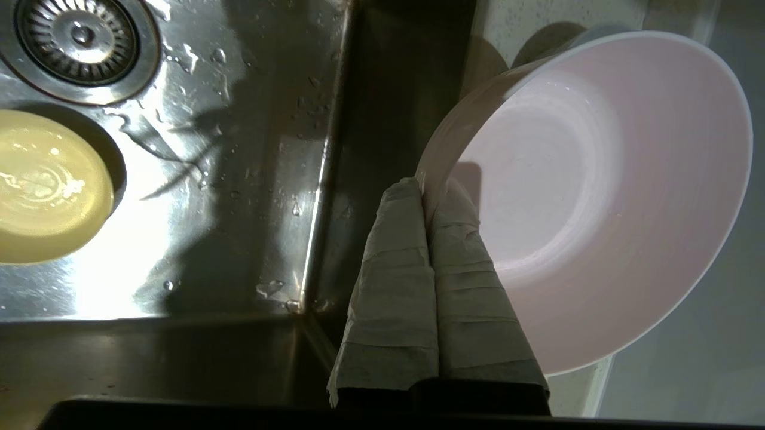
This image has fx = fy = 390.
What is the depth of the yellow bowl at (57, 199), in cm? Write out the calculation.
Physical size: about 12.2 cm
Opposite edges: (57, 122), (57, 258)
Size in the image = 258 - 122 = 136 px
Distance = focal length * physical size / size in the image = 390 * 12.2 / 136 = 35.0 cm
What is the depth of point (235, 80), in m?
0.395
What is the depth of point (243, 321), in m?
0.442
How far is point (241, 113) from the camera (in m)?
0.404
